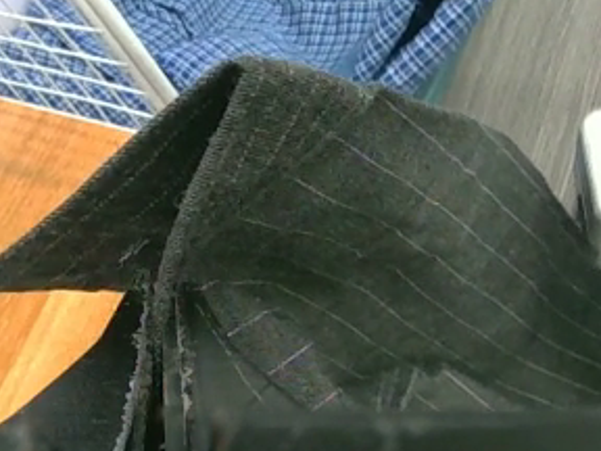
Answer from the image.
The point at (x=476, y=69) to the point at (x=303, y=26), how far? Give it in millimeters. 108
I need to know which of the point at (x=23, y=364) and the point at (x=476, y=69) is farther from the camera. point at (x=476, y=69)
Tell me the distance from the viewpoint to the point at (x=230, y=76). Give it in millimeters. 117
The point at (x=147, y=92) is less than 400 mm from camera, true? (yes/no) yes
